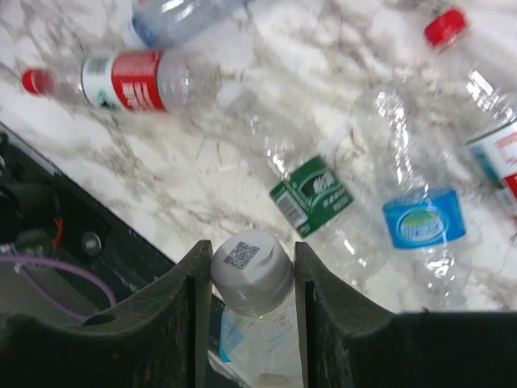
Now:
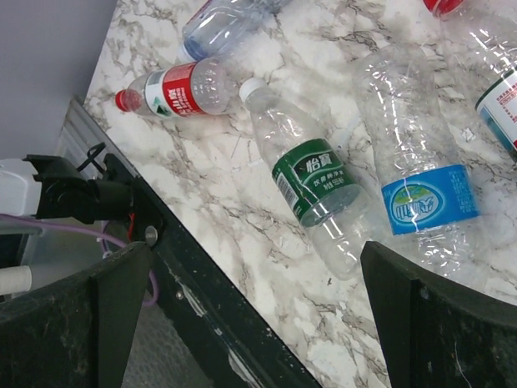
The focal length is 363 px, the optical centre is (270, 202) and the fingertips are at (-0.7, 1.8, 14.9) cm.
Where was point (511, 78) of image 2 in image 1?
[509, 128]
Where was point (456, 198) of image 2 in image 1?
[455, 221]
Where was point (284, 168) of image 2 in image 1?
[290, 188]
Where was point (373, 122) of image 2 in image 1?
[379, 148]
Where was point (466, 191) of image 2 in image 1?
[460, 214]
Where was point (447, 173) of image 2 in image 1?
[448, 200]
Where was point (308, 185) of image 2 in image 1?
[318, 206]
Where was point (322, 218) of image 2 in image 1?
[334, 237]
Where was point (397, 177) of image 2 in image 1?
[400, 198]
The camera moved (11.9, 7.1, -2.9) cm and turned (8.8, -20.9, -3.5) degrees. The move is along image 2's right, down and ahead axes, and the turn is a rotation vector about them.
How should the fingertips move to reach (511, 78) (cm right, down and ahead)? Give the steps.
Same point in image 1: (509, 128)
Lens distortion: small
Corrected for the turn = (509, 128) rotated by (-8.8, 20.9, 3.5) degrees = (769, 192)
Disparity in x = 769 - 511 = 258 px
Pixels from centre = 769 - 270 = 499 px
Depth = (focal length * move right - pixels from centre * move ahead) / disparity = (363 * 11.9 - 499 * (-2.9)) / 258 = (4319.7 - (-1447.1)) / 258 = 5766.8 / 258 = 22.4 cm
Right of the camera ≈ 15.1 cm
Down from the camera ≈ -7.8 cm
From the fingertips = (right, down, depth) - fingertips = (15.1, -7.8, 22.4) - (-0.7, 1.8, 14.9) = (15.8, -9.6, 7.5) cm
Between the fingers? no
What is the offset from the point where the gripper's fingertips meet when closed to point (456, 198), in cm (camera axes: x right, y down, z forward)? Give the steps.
Same point in image 1: (455, 221)
Lens distortion: small
Corrected for the turn = (455, 221) rotated by (-8.8, 20.9, 3.5) degrees = (677, 315)
Disparity in x = 677 - 456 = 221 px
Pixels from centre = 677 - 270 = 407 px
Depth = (focal length * move right - pixels from centre * move ahead) / disparity = (363 * 11.9 - 407 * (-2.9)) / 221 = (4319.7 - (-1180.3)) / 221 = 5500 / 221 = 24.9 cm
Right of the camera = (x - centre x) * depth / focal length = (456 - 270) * 24.9 / 363 = 12.8 cm
Down from the camera = (y - centre y) * depth / focal length = (198 - 202) * 24.9 / 363 = -0.3 cm
From the fingertips = (right, down, depth) - fingertips = (12.8, -0.3, 24.9) - (-0.7, 1.8, 14.9) = (13.5, -2.1, 10.0) cm
Between the fingers? no
